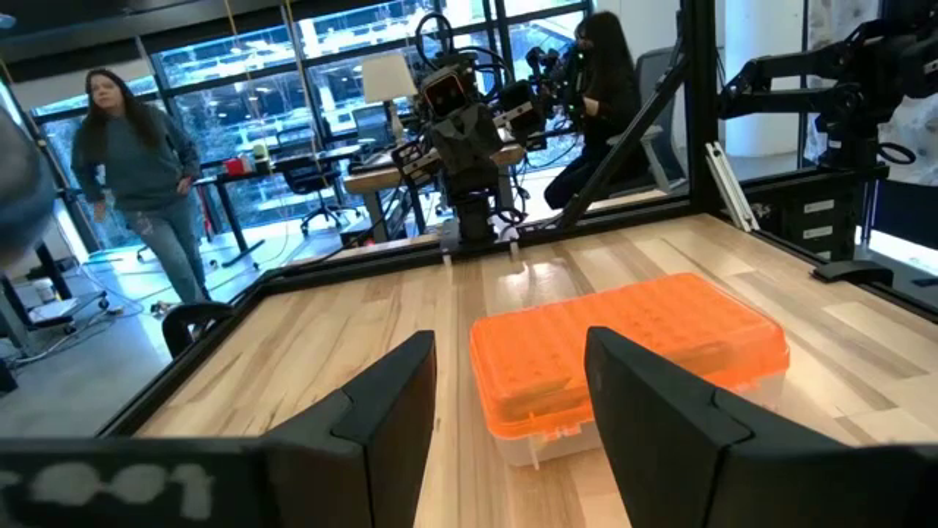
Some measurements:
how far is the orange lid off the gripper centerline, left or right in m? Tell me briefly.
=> Approximately 0.137 m right.
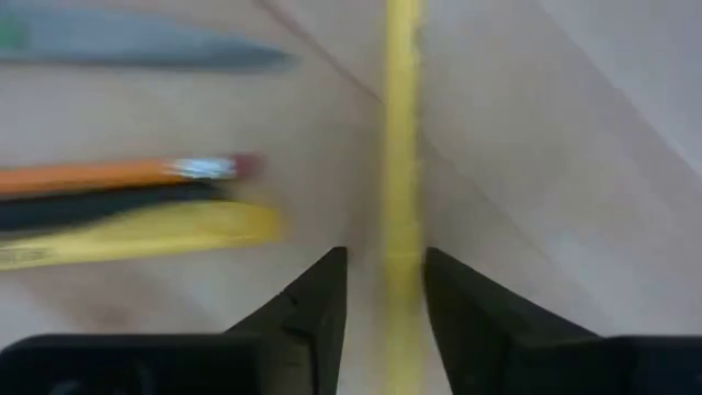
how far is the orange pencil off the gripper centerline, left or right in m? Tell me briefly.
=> Approximately 0.063 m left.
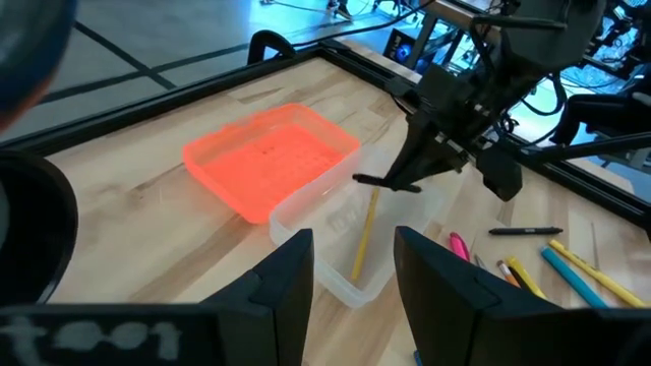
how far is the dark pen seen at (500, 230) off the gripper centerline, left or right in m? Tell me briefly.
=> Approximately 0.235 m right.
